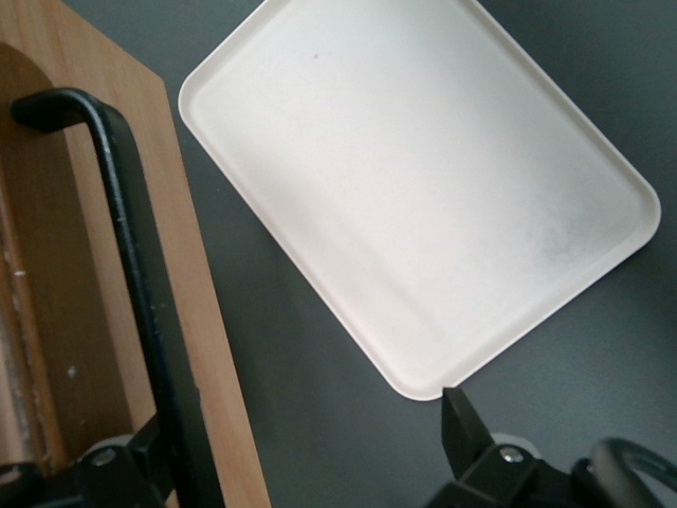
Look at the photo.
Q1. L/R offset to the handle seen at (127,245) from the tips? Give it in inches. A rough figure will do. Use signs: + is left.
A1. 2

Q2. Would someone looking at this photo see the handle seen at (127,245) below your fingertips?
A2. no

